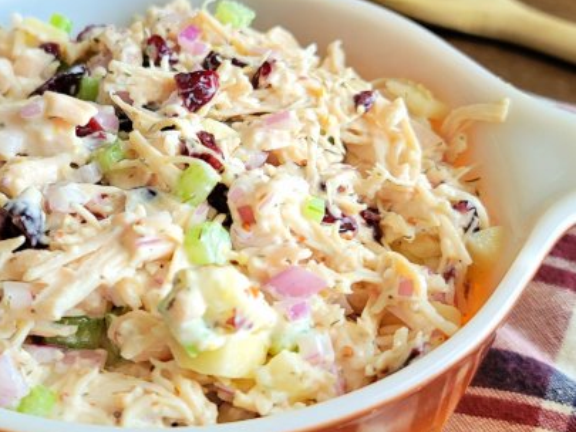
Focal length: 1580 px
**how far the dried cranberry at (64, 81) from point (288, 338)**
3.9 inches or so.

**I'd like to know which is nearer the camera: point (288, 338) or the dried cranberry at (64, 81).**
It looks like point (288, 338) is nearer.

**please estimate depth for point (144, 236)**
Its depth is about 13.7 inches.

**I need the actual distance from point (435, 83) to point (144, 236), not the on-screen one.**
It's about 4.6 inches.

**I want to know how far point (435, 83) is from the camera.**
16.8 inches or so.

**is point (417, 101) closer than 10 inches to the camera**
no

